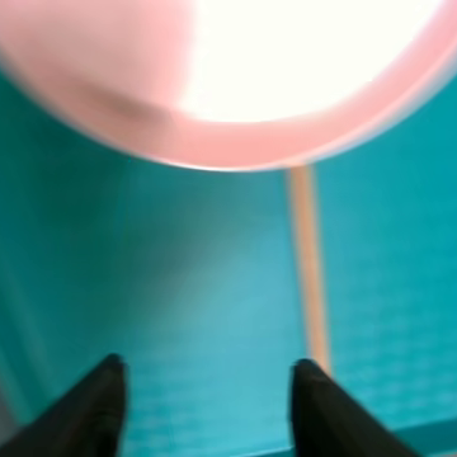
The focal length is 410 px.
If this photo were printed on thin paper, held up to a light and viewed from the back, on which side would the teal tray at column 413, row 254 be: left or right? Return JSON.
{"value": "left"}
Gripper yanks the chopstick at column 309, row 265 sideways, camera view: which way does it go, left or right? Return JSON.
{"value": "left"}
